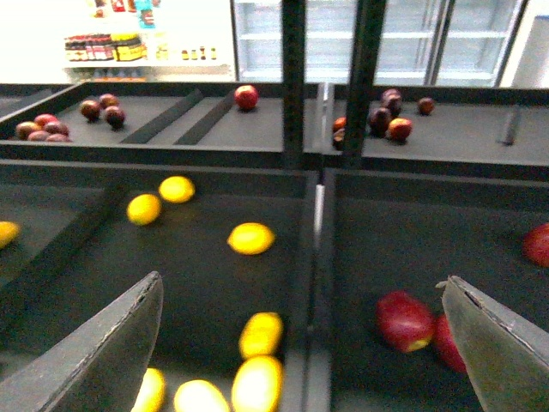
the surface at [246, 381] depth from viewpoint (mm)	439
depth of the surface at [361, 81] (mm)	759
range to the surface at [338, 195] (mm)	901
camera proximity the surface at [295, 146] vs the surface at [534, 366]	surface at [534, 366]
